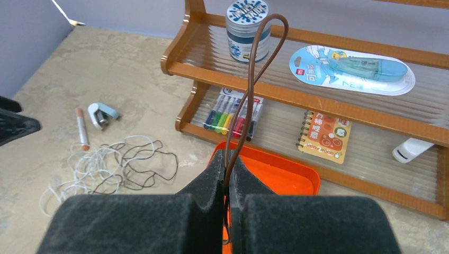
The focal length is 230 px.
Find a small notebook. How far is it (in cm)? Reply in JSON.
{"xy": [323, 139], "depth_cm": 42.2}
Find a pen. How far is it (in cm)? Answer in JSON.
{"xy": [80, 116], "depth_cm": 54.7}
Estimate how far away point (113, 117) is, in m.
0.522
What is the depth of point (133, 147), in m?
0.495
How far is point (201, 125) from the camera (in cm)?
49.9
